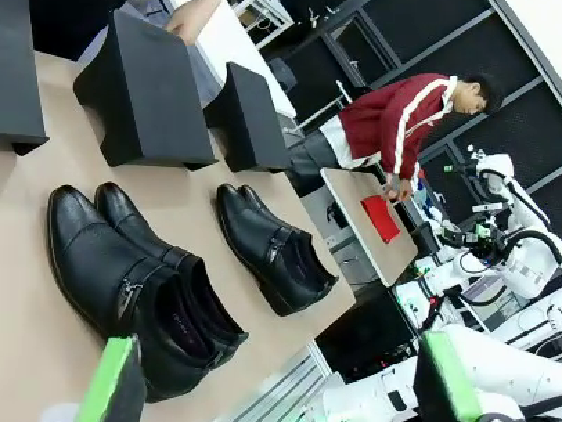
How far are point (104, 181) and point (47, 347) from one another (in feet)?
0.938

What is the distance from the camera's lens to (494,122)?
4333 mm

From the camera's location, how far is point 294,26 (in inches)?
186.12

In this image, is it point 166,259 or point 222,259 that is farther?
point 222,259

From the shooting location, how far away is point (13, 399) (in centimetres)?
38.2

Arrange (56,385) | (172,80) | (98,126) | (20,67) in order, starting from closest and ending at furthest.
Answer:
(56,385) → (20,67) → (98,126) → (172,80)

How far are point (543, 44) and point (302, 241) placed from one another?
13.163 ft

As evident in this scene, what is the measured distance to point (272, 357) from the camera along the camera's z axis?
2.599ft

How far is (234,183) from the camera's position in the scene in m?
1.047

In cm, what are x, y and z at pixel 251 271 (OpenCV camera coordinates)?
(-5.3, 10.9, 89.5)

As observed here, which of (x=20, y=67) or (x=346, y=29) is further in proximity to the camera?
(x=346, y=29)

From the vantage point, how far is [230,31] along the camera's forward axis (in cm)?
170.6

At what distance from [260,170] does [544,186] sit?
3.913 meters

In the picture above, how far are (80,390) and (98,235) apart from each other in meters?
0.171

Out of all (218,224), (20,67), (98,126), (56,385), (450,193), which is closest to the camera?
(56,385)

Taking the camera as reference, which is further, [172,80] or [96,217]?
[172,80]

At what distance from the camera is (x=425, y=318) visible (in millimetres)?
2120

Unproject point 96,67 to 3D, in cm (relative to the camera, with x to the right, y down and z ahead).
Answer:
(-28.2, -21.9, 71.1)

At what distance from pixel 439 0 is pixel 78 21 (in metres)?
4.338

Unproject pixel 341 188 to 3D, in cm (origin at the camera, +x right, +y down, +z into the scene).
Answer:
(26.7, -9.8, 221.6)

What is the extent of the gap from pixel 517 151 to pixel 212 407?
4.397 m

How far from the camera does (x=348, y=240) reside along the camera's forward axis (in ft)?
7.011

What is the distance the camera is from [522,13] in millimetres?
3898
